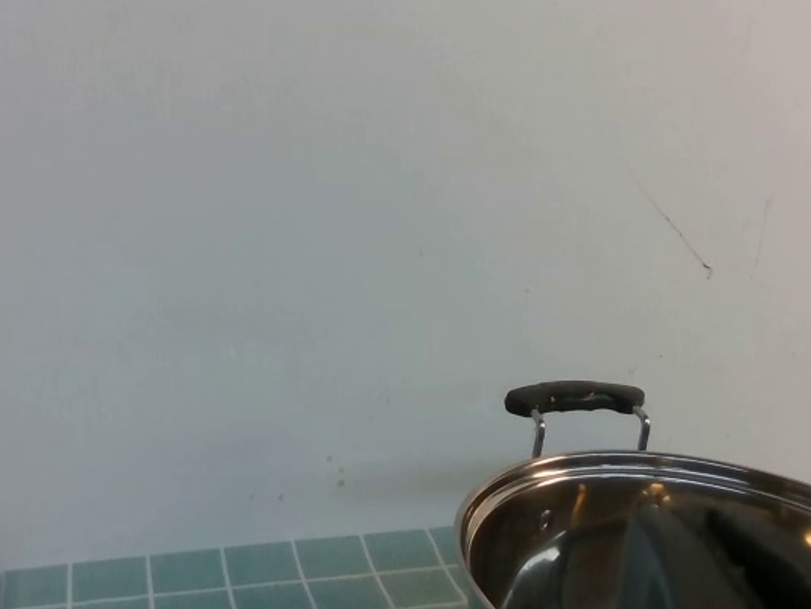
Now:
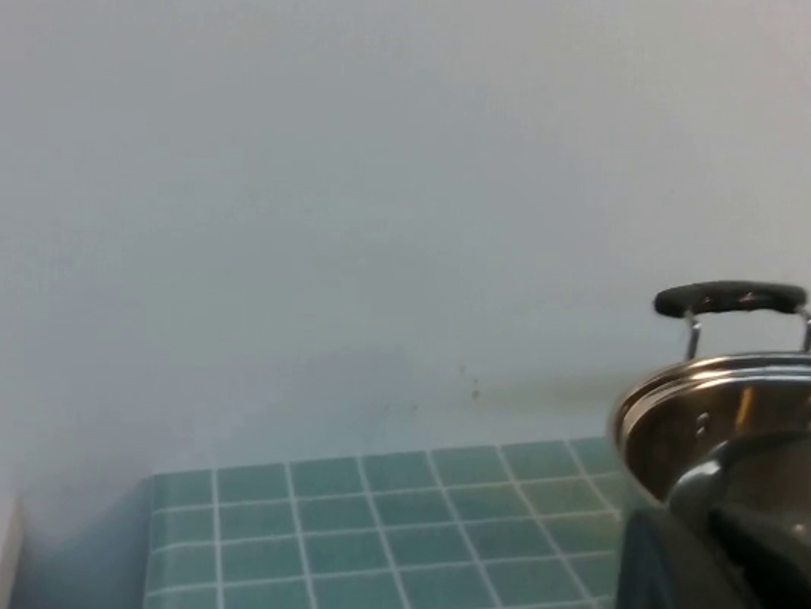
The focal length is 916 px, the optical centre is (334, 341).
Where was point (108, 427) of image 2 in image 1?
out of view
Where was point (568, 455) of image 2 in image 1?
[428, 545]
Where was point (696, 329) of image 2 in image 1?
[541, 428]
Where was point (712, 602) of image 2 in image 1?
on the gripper
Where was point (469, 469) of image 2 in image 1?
[332, 561]
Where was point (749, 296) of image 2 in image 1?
[591, 396]
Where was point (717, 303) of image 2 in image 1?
[561, 403]
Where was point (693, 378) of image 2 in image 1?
[535, 476]
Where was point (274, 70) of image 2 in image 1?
[138, 169]
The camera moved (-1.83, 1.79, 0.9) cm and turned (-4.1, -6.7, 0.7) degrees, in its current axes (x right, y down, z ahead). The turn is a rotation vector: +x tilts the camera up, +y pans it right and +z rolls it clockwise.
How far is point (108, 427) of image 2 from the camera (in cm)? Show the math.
Match in image 1: out of view, so can't triangulate
Estimated depth ≈ 60.8 cm
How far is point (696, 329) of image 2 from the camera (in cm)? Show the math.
Match in image 1: (541, 428)
Lens distortion: small
Without the rotation = (541, 428) rotated by (4.1, 6.7, -0.7) degrees = (657, 361)
Disparity in x = 657 - 696 = -39 px
Pixels from centre = 657 - 334 = 323 px
Depth = (focal length × move right - pixels from centre × move ahead) / disparity = (916 × (-1.83) - 323 × 0.9) / (-39) = (-1676.28 - 290.7) / (-39) = -1966.98 / (-39) = 50.4 cm
